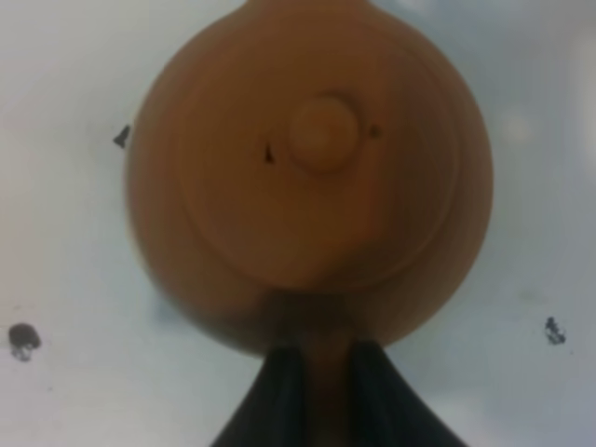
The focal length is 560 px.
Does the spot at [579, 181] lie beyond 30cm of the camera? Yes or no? No
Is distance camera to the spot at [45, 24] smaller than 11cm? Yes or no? No
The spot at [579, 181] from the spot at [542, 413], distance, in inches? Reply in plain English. The spot at [579, 181] and the spot at [542, 413] sit about 2.8in from each other.
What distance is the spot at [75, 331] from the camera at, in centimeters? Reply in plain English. The estimated depth of the spot at [75, 331] from the camera is 16.9cm.
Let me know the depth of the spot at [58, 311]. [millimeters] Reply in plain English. From the viewpoint of this photo, the spot at [58, 311] is 170mm away.
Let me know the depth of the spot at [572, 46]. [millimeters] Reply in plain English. From where the picture was taken, the spot at [572, 46] is about 175mm away.
